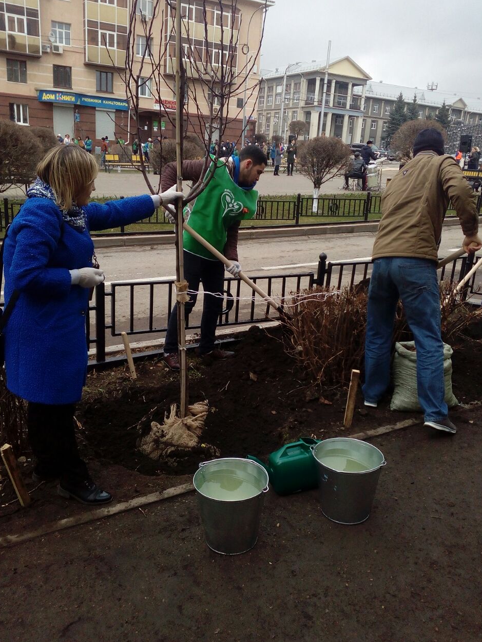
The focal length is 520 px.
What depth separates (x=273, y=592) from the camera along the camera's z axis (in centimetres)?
229

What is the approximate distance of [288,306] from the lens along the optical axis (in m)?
4.53

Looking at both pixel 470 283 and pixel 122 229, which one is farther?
pixel 122 229

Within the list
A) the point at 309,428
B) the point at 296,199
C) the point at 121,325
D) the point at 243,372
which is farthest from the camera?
the point at 296,199

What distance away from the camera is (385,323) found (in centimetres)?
392

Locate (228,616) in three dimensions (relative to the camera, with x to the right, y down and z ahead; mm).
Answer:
(-53, 1227, 2147)

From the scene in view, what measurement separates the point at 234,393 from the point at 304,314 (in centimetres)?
86

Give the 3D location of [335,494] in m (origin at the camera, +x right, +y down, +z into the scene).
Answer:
(0.49, 0.90, 2.69)

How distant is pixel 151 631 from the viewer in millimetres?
2070

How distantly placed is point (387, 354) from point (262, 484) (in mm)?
1765

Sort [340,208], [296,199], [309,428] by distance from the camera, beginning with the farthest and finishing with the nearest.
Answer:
[340,208]
[296,199]
[309,428]

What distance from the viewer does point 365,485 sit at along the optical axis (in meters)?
2.64

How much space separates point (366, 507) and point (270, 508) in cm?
51

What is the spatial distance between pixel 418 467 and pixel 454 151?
4869 centimetres

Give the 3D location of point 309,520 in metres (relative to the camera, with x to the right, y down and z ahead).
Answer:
(0.37, 1.07, 2.77)

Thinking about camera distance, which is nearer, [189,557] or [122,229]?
[189,557]

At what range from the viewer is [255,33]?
144 ft

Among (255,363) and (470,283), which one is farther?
(470,283)

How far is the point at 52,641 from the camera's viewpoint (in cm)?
201

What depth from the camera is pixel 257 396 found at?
159 inches

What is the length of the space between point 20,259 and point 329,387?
265cm

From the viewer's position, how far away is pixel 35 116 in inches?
1551

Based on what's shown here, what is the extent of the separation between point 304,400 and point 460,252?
172cm
